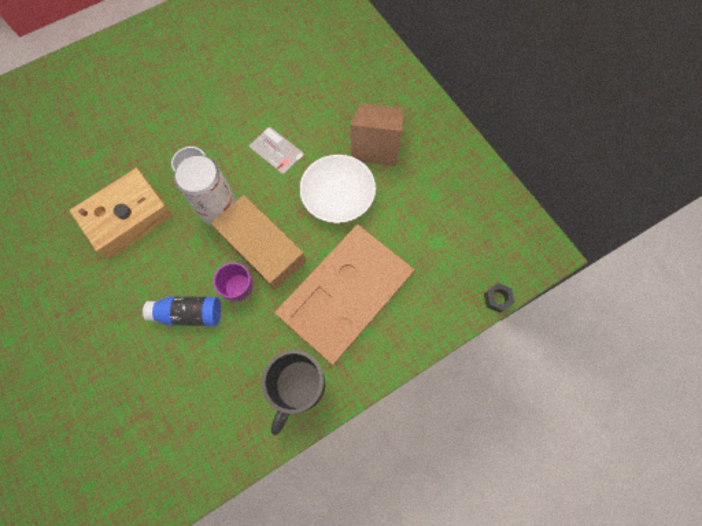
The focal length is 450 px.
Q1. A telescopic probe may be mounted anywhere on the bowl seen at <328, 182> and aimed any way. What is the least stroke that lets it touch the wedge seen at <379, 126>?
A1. approx. 12 mm

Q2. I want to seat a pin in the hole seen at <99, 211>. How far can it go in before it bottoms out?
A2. approx. 17 mm

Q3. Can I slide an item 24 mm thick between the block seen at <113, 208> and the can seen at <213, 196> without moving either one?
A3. yes

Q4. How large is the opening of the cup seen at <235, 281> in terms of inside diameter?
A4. approx. 50 mm

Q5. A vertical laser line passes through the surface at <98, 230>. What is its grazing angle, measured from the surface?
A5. approx. 90°

